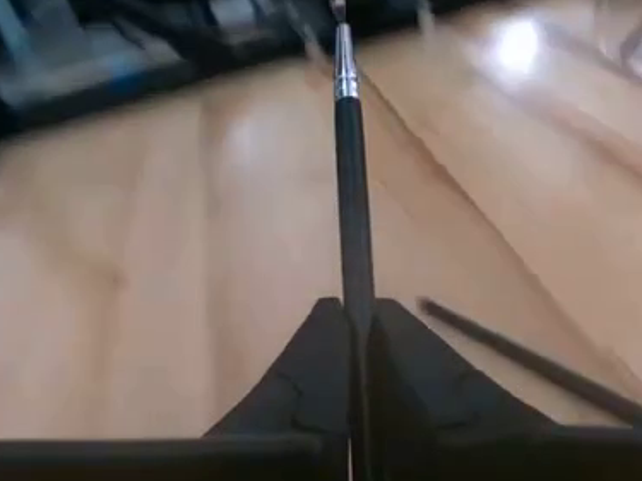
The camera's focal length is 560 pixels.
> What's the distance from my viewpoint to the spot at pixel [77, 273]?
Approx. 0.305 meters.
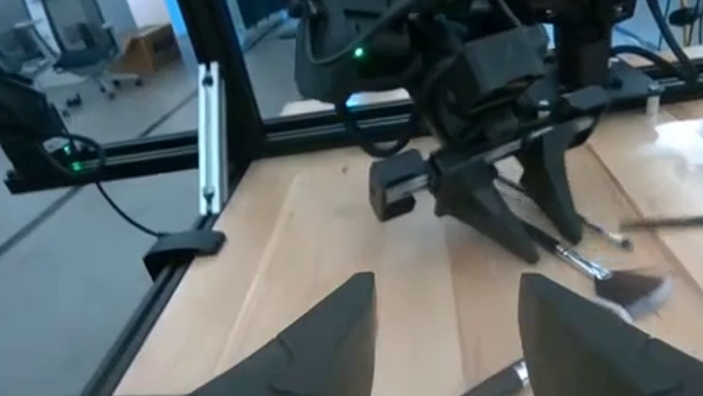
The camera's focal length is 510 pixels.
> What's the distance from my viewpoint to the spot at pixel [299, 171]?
Approx. 0.513 meters.
